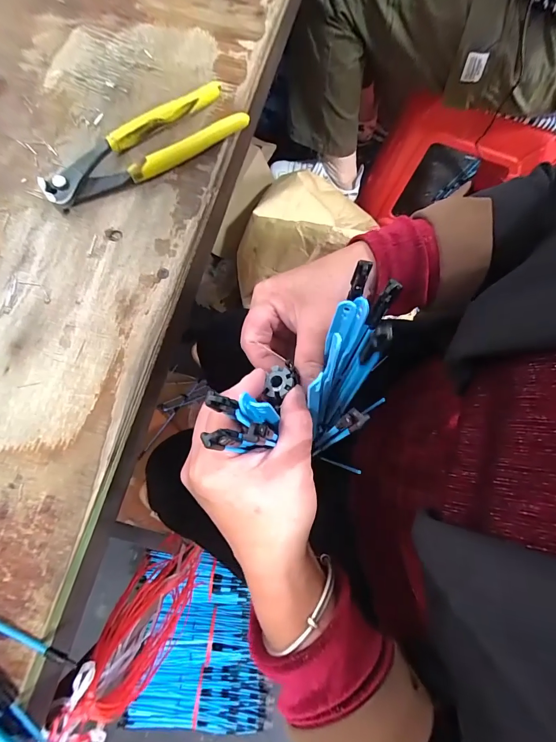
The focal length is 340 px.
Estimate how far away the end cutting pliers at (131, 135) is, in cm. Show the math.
Edge pixels: (59, 208), (242, 112)
Physical span across the view: about 16.5 cm
Span in the image = sqrt((242 - 59)^2 + (208 - 112)^2) = 207 px
Distance from the camera = focal length * physical span / span in the image = 340 * 16.5 / 207 = 27.1 cm
